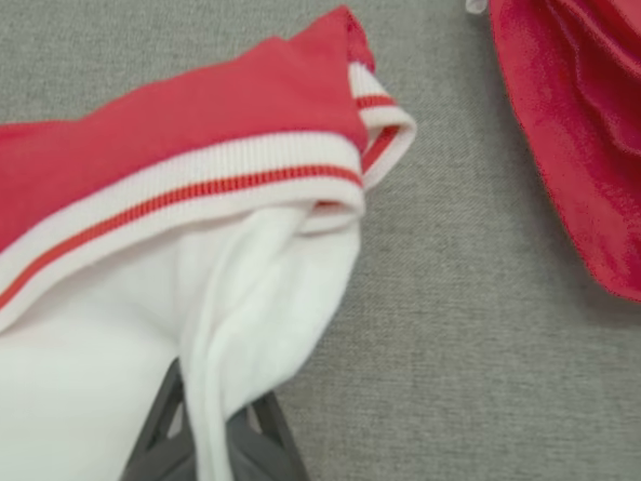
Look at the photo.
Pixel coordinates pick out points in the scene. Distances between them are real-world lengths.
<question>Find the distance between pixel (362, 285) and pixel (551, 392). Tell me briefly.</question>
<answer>Around 0.057 meters, point to point.</answer>
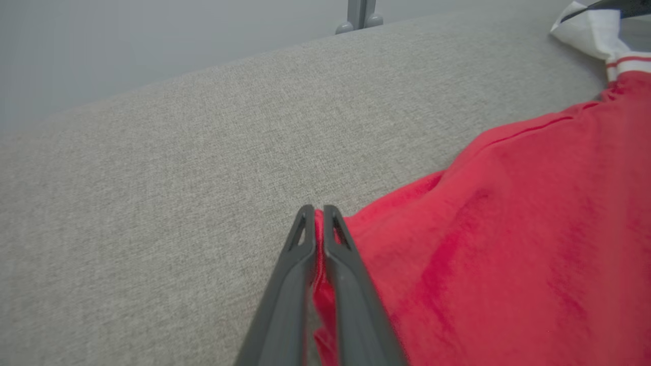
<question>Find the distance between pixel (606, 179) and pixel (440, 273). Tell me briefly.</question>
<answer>Around 0.114 meters, point to point.</answer>
